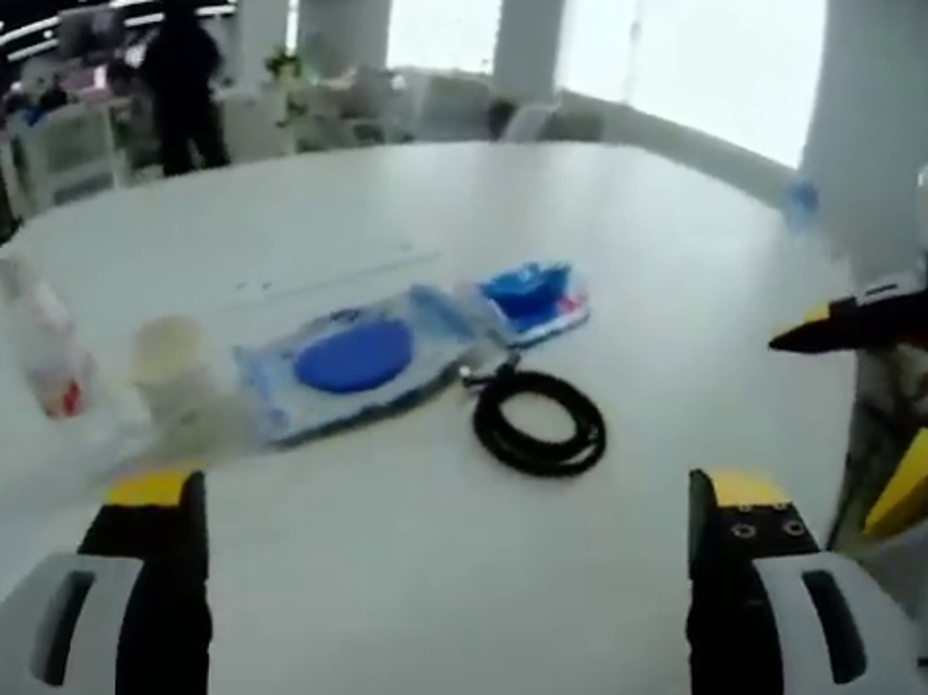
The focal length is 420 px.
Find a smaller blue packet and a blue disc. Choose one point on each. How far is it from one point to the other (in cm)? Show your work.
Smaller blue packet: pixel (530, 295), depth ≈ 43.2 cm
Blue disc: pixel (350, 362), depth ≈ 34.1 cm
Gap in the image plane ≈ 17.9 cm
Depth gap = 43.2 − 34.1 = 9.1 cm
Straight-line distance = √(gap in the image plane² + depth gap²) = √(17.9² + 9.1²) = 20.1 cm
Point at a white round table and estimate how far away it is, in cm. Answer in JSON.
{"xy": [682, 262], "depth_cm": 63.5}
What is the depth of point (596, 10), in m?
2.095
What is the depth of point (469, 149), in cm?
115.9
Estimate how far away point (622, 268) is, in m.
0.582
